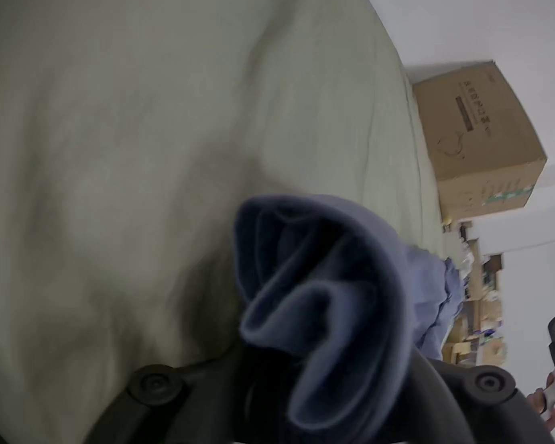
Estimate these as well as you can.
In camera coordinates, the surface at (239, 133) has a depth of 84 millimetres.
In camera coordinates, the surface at (381, 110) has a depth of 236 millimetres.
In camera coordinates, the surface at (230, 134) has a depth of 82 millimetres.
In camera coordinates, the surface at (380, 77) has a depth of 271 millimetres.
In camera coordinates, the surface at (459, 116) has a depth of 676 millimetres.
In camera coordinates, the surface at (229, 77) has a depth of 81 millimetres.
The estimated depth of the surface at (154, 194) from the camera is 61 millimetres.
From the surface at (154, 194) to the surface at (459, 116) it is 1097 millimetres.
